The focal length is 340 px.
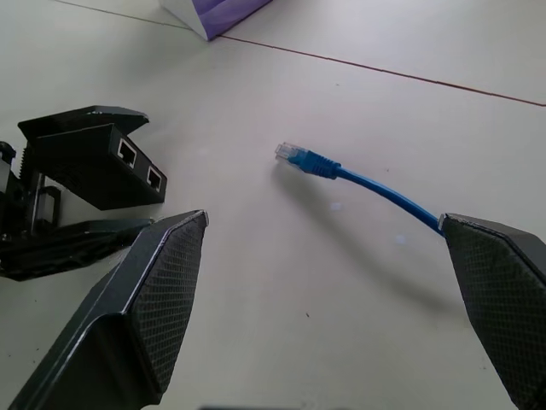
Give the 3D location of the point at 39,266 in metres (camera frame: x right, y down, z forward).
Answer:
(-0.119, 0.032, 0.173)

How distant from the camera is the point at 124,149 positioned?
0.18 m

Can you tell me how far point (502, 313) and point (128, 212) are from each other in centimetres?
19.2

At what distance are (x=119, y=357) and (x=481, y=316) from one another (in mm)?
81

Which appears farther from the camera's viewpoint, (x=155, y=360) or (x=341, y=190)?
(x=341, y=190)

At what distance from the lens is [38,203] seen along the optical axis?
0.19 meters

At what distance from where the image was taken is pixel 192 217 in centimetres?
9.2

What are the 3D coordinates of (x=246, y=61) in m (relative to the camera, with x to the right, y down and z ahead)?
(-0.017, -0.114, 0.267)

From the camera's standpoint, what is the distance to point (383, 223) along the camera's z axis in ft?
0.54

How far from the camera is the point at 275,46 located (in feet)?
0.88

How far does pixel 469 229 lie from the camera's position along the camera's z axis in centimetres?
8.7

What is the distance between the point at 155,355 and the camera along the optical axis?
64 millimetres

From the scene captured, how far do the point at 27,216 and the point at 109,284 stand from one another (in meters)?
0.16

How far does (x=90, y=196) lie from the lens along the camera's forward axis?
0.628 ft

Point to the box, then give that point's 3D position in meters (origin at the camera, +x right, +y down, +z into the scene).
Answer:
[107, 161], at (-0.081, -0.022, 0.168)
